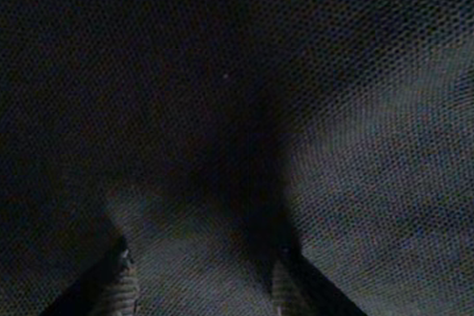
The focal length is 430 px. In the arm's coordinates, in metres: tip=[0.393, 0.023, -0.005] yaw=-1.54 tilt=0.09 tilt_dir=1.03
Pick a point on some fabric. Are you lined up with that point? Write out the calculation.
Fabric: at (223, 71)
Where the gripper would land: (203, 262)
Error right in the image ≈ 0.004 m
Error up in the image ≈ 0.046 m
Image right, in the arm's axes = (cos(yaw), sin(yaw)) = (cos(-1.54), sin(-1.54)) = (0.031, -1.000)
Image up, in the arm's axes = (-sin(yaw), cos(yaw)) = (1.000, 0.031)
Move = error right * image right + error up * image up = 0.004 * (0.031, -1.000) + 0.046 * (1.000, 0.031) = (0.046, -0.003) m
Target = tip + move = (0.393, 0.023) + (0.046, -0.003) = (0.439, 0.020) m
Distance to move = sqrt(0.046^2 + (-0.003)^2) = 0.046 m
Lined up (within 0.02 m)? 0.046 >= 0.02, so no
